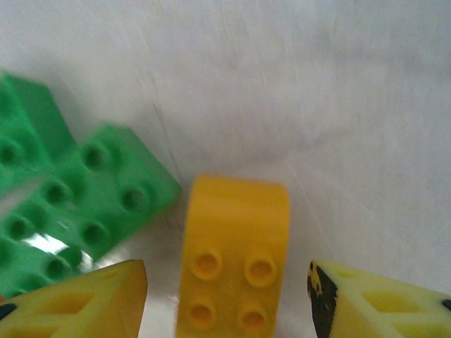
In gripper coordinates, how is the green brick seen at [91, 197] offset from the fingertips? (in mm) 41 millimetres left, 28 millimetres up and 3 millimetres forward
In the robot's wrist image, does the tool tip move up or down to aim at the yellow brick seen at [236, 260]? up
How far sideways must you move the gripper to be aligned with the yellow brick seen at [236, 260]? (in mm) 3 millimetres right
